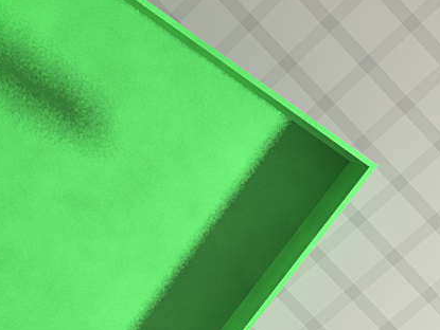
Quick one: depth of the spot at column 148, row 262? Use a full sentence. The spot at column 148, row 262 has a depth from the camera of 21.4 cm.
What's the z-distance of the tray located at column 68, row 201 from the camera? Use a full sentence. The distance from the camera to the tray located at column 68, row 201 is 21.1 cm.
How much distance separates the camera from the spot at column 36, row 68? Use a full sentence. In this image, the depth of the spot at column 36, row 68 is roughly 20.6 cm.
